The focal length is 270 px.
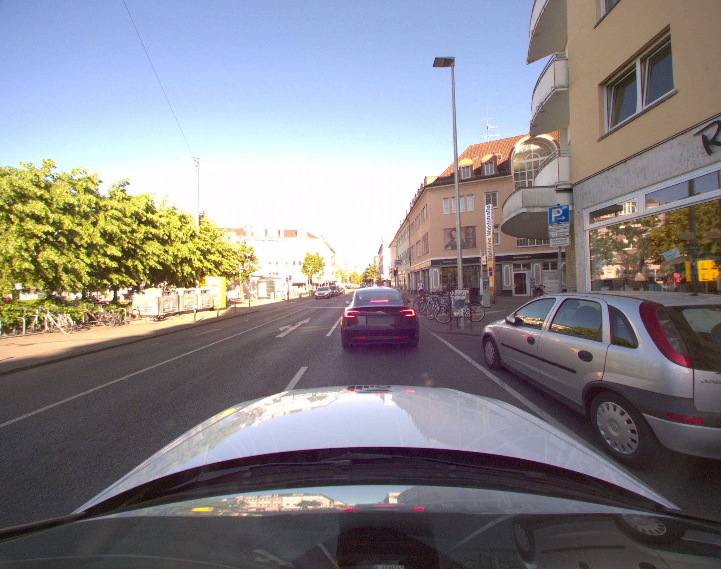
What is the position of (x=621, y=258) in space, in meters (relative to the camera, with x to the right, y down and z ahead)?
(7.77, -0.74, 8.19)

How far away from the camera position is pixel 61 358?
680cm

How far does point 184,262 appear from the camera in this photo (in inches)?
682

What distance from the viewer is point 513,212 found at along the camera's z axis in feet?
30.3

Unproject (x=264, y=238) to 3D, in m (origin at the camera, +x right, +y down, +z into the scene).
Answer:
(-29.66, -12.83, 78.98)

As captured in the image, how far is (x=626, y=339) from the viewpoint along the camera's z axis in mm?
2321

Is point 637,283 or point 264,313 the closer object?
point 637,283

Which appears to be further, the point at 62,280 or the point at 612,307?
the point at 62,280

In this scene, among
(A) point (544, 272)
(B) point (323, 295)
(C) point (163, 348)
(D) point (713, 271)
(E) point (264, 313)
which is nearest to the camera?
(D) point (713, 271)

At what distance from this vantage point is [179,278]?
17.4 meters

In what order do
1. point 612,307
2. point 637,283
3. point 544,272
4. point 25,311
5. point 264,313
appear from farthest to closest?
point 544,272 > point 264,313 > point 25,311 > point 637,283 > point 612,307

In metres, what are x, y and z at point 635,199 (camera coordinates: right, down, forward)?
(6.60, -2.02, 6.60)

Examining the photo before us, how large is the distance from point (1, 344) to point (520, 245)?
30663 millimetres

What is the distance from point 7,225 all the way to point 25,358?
21.3ft

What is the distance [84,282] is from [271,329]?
8.62 metres

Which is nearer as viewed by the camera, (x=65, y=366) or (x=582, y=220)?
(x=65, y=366)

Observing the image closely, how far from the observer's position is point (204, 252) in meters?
19.5

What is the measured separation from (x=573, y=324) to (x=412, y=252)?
36386mm

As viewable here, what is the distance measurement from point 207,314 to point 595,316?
1903 centimetres

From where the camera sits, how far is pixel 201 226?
1976cm

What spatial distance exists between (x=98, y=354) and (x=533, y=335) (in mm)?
10273

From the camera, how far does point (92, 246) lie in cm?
1176

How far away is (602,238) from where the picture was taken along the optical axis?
818 cm
